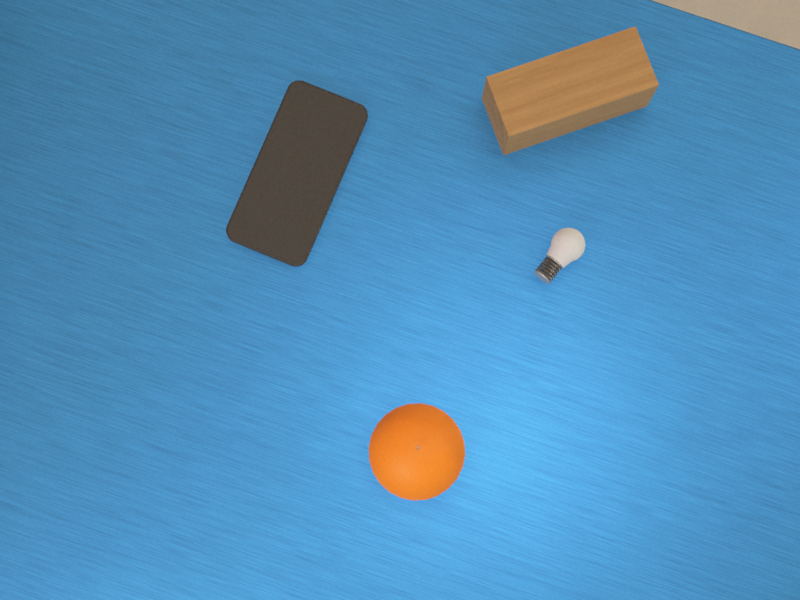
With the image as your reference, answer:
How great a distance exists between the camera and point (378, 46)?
4.268ft

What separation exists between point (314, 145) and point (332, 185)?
0.04 meters

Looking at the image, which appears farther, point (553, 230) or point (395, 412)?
point (553, 230)

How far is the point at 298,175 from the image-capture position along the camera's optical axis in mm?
1273

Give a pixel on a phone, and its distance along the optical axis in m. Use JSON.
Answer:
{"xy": [297, 173], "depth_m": 1.273}

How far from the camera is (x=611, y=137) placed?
50.78 inches

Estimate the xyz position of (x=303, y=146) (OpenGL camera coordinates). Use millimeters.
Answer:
(-79, 125, -1277)

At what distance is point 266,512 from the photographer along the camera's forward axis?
4.047 feet

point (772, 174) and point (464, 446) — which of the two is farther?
point (772, 174)

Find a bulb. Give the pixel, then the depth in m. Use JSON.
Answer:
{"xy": [561, 253], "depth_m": 1.248}

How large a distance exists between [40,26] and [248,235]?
0.25 metres

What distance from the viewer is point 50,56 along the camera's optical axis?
4.252 feet

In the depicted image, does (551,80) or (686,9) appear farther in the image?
(686,9)

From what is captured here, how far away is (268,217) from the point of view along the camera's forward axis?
4.154 ft

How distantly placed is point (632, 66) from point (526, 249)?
0.17m

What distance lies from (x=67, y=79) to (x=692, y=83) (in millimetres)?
517

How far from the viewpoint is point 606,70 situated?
124.0cm

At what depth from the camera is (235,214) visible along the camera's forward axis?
126.6cm

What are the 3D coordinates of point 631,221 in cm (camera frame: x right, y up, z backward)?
(18.9, 6.4, -127.8)
